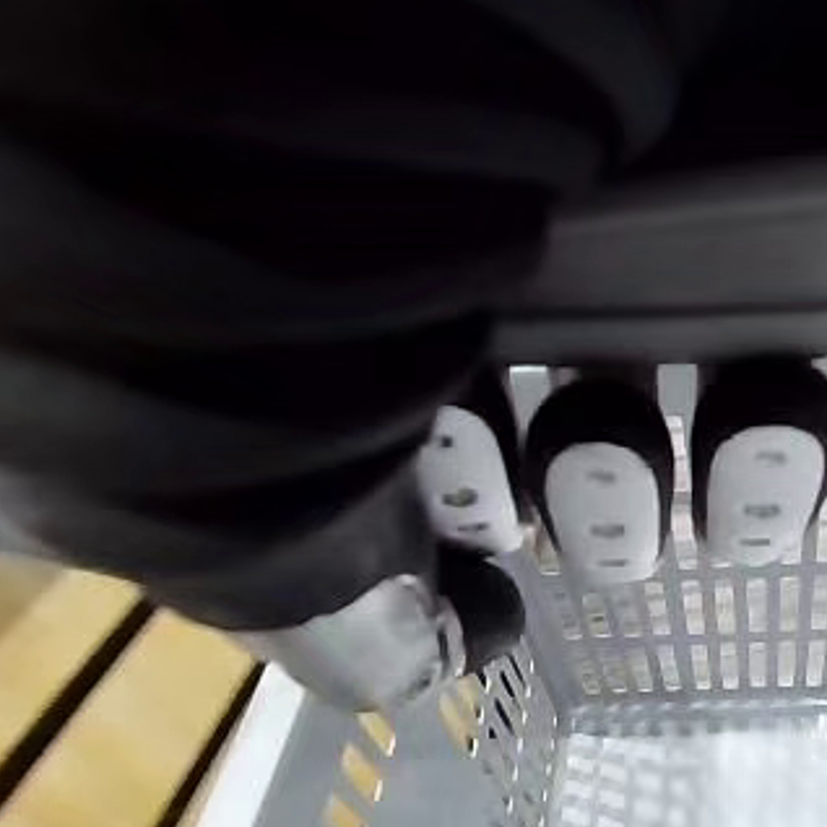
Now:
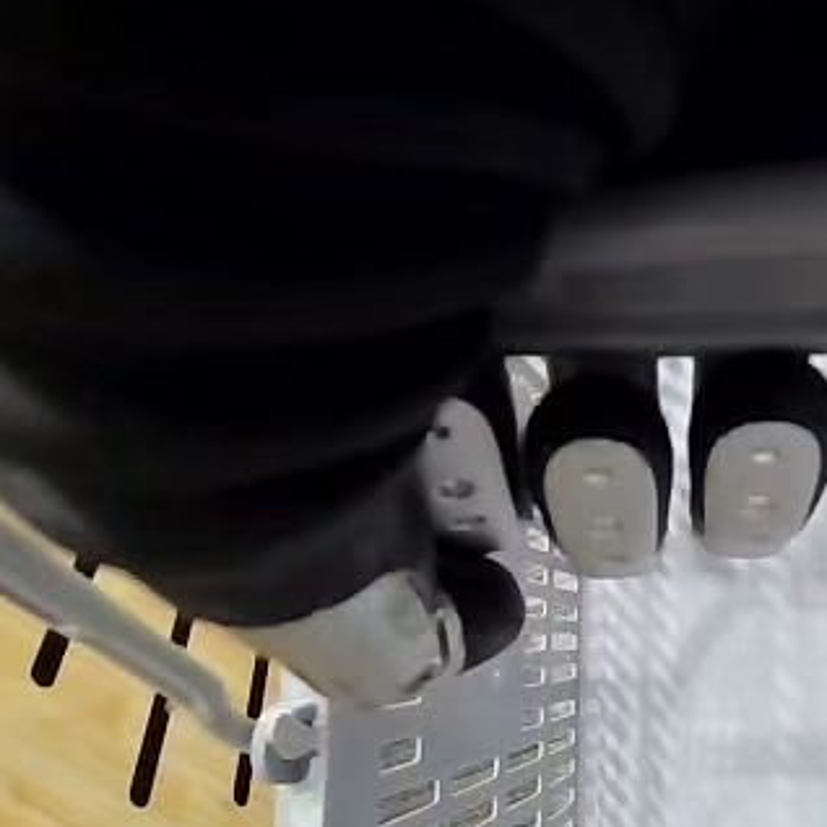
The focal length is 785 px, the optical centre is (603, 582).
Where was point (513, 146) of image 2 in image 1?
on the gripper
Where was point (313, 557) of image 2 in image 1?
on the gripper
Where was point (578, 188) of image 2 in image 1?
on the gripper
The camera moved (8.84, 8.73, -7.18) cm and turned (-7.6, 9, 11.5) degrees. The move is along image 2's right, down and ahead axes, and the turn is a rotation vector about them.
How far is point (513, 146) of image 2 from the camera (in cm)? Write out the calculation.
Match in image 1: it moves with the camera, so can't triangulate
Depth ≈ 5.1 cm
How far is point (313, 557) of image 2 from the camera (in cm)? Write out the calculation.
Match in image 1: it moves with the camera, so can't triangulate
Depth ≈ 7.1 cm
